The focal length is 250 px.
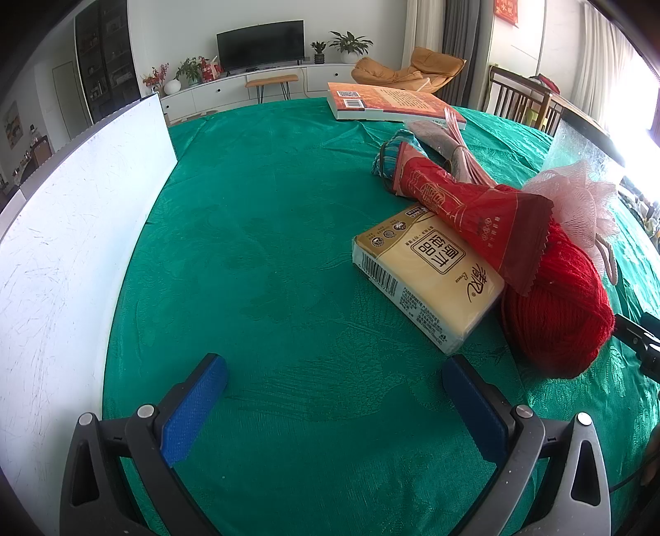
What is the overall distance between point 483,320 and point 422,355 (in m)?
0.04

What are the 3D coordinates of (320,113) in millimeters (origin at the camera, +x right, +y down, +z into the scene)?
(-19, -252, 317)

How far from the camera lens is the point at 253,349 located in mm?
114

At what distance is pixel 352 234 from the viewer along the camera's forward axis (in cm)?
16.0

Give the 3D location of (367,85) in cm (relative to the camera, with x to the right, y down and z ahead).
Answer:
(6.1, -35.4, 35.2)

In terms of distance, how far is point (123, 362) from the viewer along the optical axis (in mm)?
103

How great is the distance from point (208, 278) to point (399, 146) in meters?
0.16

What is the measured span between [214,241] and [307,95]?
2.64 meters

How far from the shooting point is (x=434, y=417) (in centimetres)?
9.5

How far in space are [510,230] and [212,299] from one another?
152mm

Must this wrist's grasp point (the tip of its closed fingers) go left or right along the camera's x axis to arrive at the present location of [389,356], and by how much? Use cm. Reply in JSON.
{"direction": "right", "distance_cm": 2.6}

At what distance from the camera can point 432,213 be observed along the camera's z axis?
0.439 ft

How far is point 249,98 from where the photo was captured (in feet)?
6.32

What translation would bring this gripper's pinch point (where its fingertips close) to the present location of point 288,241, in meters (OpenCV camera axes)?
(-0.028, -0.061, 0.026)

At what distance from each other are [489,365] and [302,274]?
4.42 inches

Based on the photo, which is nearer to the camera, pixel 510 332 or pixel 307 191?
pixel 510 332

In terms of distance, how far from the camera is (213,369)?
94 millimetres

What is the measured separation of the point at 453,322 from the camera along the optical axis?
9.9 cm

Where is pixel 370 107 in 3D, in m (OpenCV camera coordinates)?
(0.050, -0.240, 0.284)

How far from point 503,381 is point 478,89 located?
2.63m

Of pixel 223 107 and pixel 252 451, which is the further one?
pixel 223 107

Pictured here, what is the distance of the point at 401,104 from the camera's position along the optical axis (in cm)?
30.0

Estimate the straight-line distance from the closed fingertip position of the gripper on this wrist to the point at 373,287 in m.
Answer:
0.04

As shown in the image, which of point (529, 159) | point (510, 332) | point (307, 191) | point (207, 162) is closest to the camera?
point (510, 332)

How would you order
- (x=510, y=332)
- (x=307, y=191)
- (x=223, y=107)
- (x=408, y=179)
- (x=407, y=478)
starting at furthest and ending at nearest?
(x=223, y=107)
(x=307, y=191)
(x=408, y=179)
(x=510, y=332)
(x=407, y=478)

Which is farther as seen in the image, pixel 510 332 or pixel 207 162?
pixel 207 162

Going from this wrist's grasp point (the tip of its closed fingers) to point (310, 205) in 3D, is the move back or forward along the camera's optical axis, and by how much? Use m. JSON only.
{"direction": "forward", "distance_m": 0.047}
